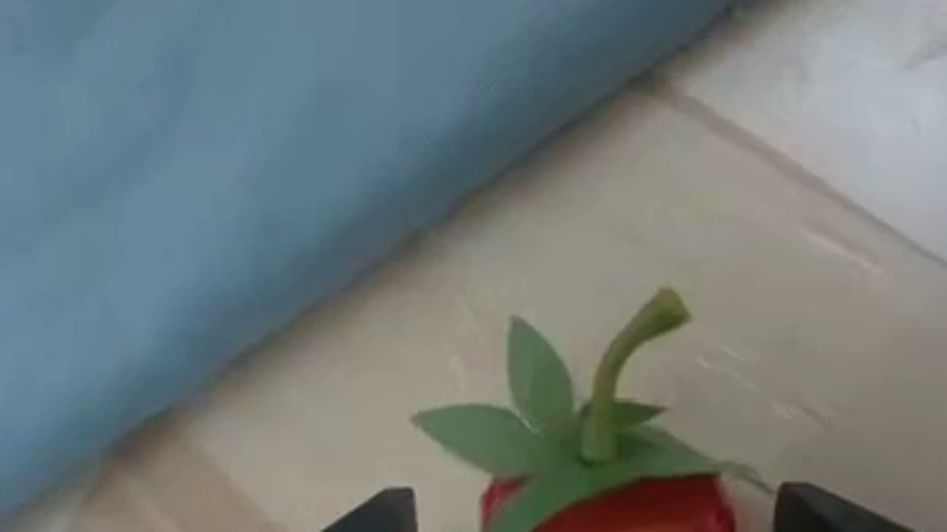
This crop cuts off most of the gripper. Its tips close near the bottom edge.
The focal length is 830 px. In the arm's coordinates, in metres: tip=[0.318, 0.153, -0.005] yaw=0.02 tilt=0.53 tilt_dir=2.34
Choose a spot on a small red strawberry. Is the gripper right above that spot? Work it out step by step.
Small red strawberry: at (606, 513)
Going straight down, the gripper lands at: (603, 515)
Error right in the image ≈ 0.005 m
Error up in the image ≈ 0.003 m
Image right, in the arm's axes = (cos(yaw), sin(yaw)) = (cos(0.02), sin(0.02)) = (1.000, 0.020)
Image up, in the arm's axes = (-sin(yaw), cos(yaw)) = (-0.020, 1.000)
Move = error right × image right + error up × image up = 0.005 × (1.000, 0.020) + 0.003 × (-0.020, 1.000) = (0.005, 0.003) m
Goal = tip + move = (0.318, 0.153) + (0.005, 0.003) = (0.323, 0.156) m
Length of the move = √(0.005² + 0.003²) = 0.006 m
Lined up (within 0.02 m)? 0.006 < 0.02, so yes
